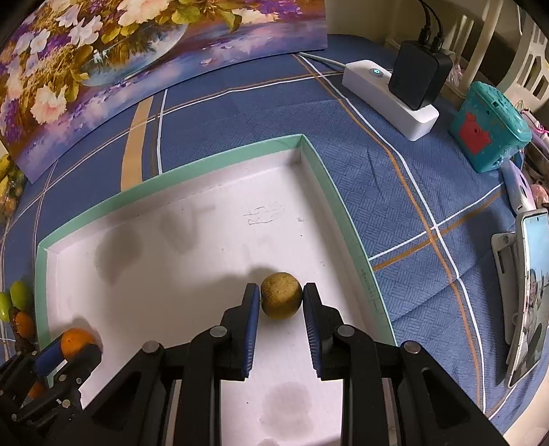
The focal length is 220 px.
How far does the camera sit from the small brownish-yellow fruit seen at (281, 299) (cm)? 11.2 centimeters.
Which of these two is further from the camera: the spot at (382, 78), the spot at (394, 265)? The spot at (382, 78).
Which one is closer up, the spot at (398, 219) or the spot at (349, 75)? The spot at (398, 219).
